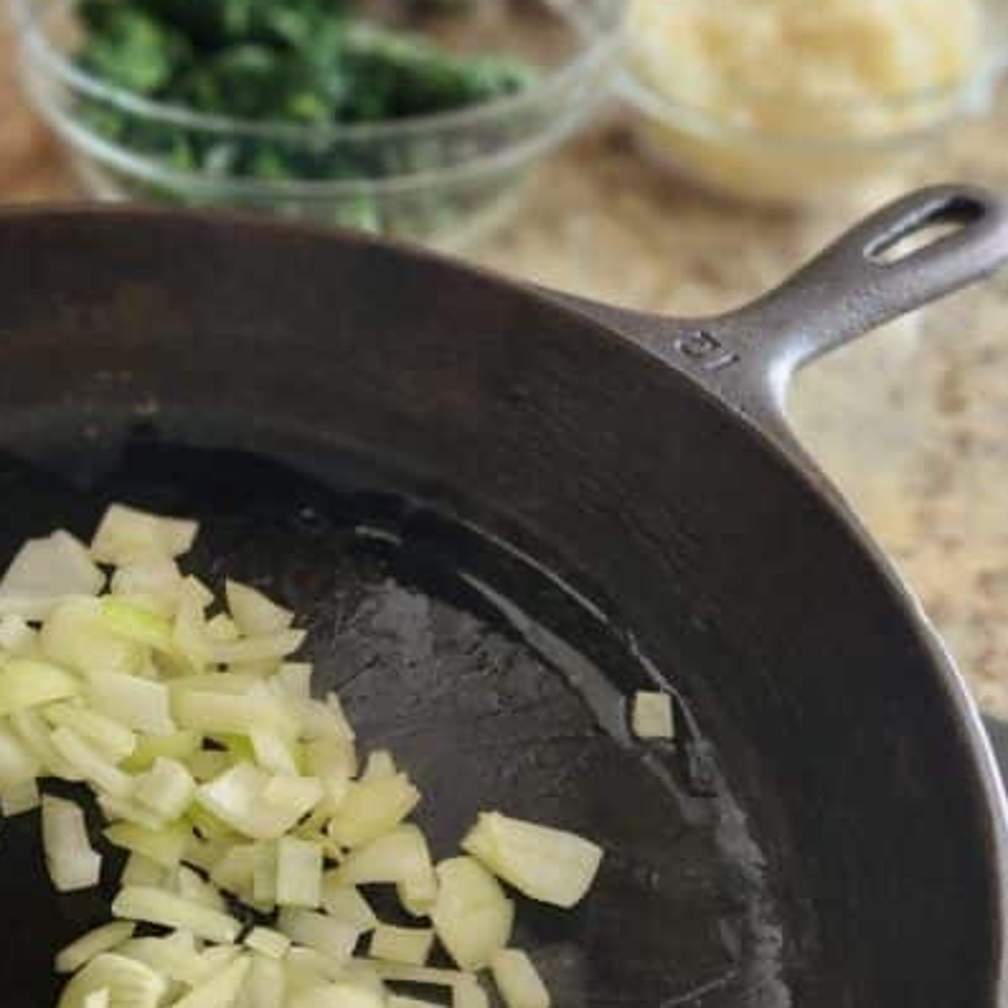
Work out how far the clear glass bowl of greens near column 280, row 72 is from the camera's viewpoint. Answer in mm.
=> 788 mm, roughly.
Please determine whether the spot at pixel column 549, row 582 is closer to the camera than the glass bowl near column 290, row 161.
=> Yes
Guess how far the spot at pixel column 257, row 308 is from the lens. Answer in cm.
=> 70.5 cm from the camera.
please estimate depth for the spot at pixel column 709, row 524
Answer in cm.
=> Maybe 65.7 cm.
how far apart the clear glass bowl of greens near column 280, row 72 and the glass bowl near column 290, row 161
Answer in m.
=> 0.027 m
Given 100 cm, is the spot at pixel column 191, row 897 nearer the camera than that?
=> Yes
